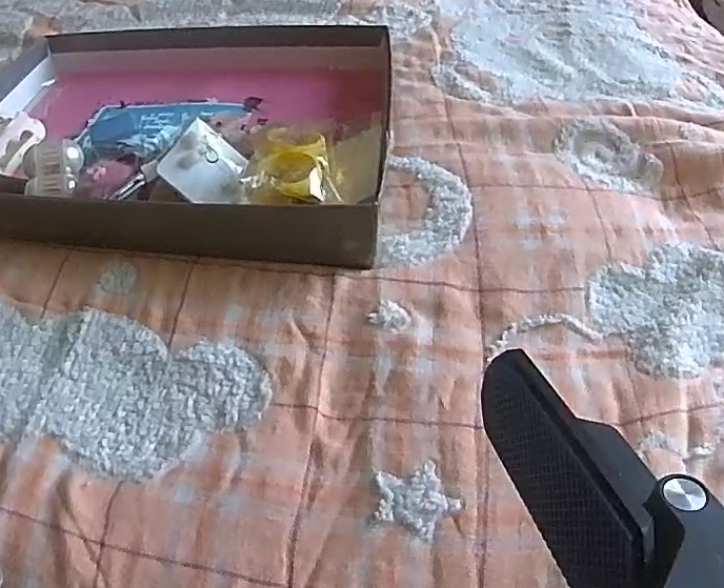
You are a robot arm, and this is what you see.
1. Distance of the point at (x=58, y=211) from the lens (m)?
The point at (x=58, y=211) lies at roughly 0.325 m from the camera.
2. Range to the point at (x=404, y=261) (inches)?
The range from the camera to the point at (x=404, y=261) is 13.4 in.
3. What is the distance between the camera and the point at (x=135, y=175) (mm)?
In camera coordinates, the point at (x=135, y=175) has a depth of 351 mm.
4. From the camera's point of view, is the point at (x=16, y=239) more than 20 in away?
No.
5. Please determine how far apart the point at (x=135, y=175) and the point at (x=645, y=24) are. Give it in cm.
The 3D distance between the point at (x=135, y=175) and the point at (x=645, y=24) comes to 50.8 cm.
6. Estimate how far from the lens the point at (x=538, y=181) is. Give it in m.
From where the picture was taken, the point at (x=538, y=181) is about 0.385 m away.
